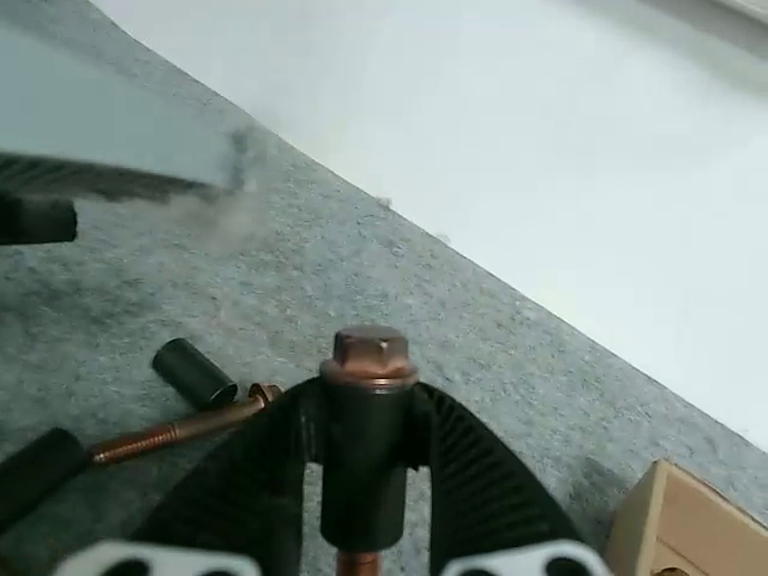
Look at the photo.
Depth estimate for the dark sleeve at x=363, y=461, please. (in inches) Maybe 4.4 inches.
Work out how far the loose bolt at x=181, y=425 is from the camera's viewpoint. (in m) Its depth is about 0.209 meters.
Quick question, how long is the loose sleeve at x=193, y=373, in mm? 37 millimeters end to end.
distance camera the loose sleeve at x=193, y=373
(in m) That's 0.225 meters.
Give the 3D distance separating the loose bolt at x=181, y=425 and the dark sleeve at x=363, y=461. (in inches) About 4.9 inches apart.
